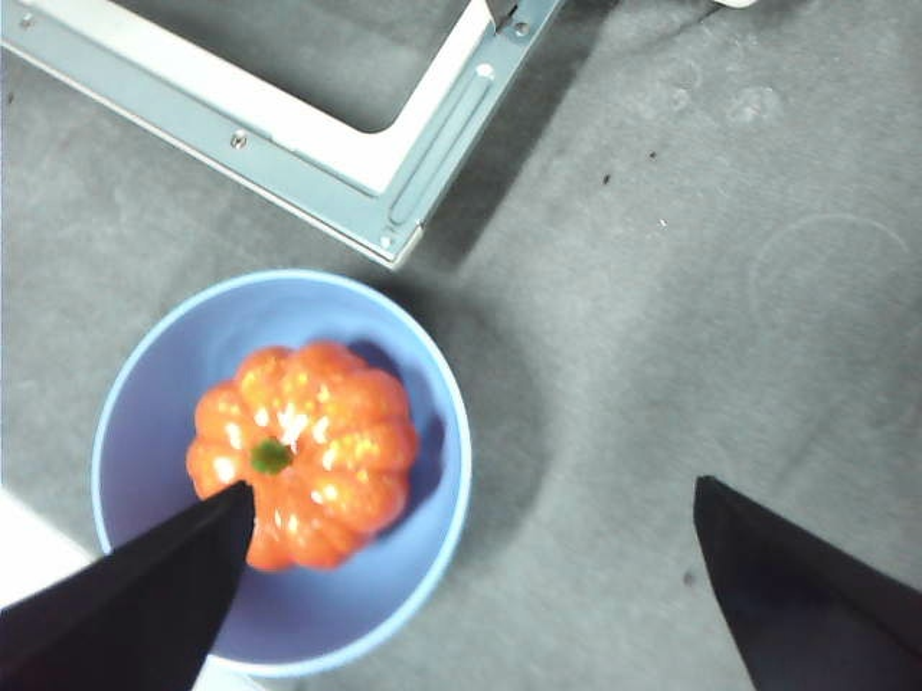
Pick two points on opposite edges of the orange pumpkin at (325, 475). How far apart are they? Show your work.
True size ≈ 7.8 cm
Edges: (242, 363), (372, 537)
Size in the image = √((372 − 242)² + (537 − 363)²) = 217 px
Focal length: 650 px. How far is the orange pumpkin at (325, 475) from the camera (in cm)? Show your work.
Distance from the camera = focal length × true size ÷ size in the image = 650 × 7.8 ÷ 217 = 23.4 cm
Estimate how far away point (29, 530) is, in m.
0.29
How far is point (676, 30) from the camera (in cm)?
28.9
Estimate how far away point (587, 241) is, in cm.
27.8
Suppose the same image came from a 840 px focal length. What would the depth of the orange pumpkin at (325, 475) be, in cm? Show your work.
Distance from the camera = focal length × true size ÷ size in the image = 840 × 7.8 ÷ 217 = 30.2 cm
